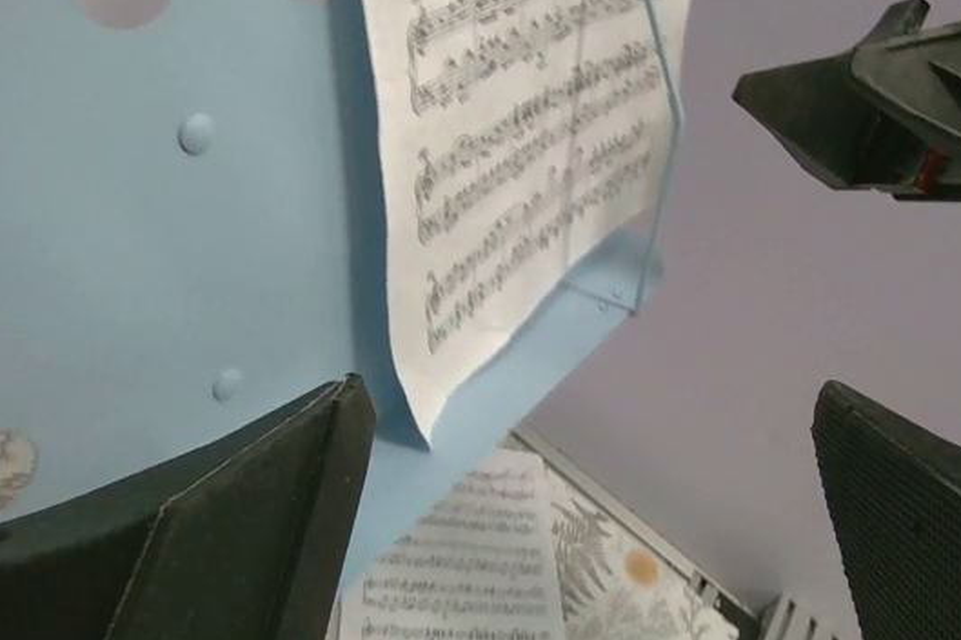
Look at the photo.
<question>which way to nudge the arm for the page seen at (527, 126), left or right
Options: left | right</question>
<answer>left</answer>
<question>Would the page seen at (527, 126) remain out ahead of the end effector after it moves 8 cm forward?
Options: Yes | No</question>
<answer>Yes</answer>
